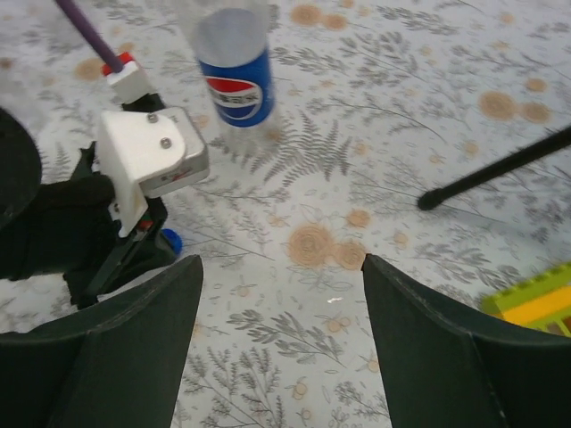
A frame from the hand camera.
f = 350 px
**Question:** How much does the wrist need to advance for the fingertips to be even with the yellow-green block located at (533, 302)?
(A) 0.08 meters (B) 0.02 meters (C) 0.03 meters (D) 0.05 meters
**Answer:** D

**Question:** Which way, and how far, should the hand shift sideways to be centered on the yellow-green block located at (533, 302)?
(A) left 0.20 meters (B) right 0.20 meters
**Answer:** B

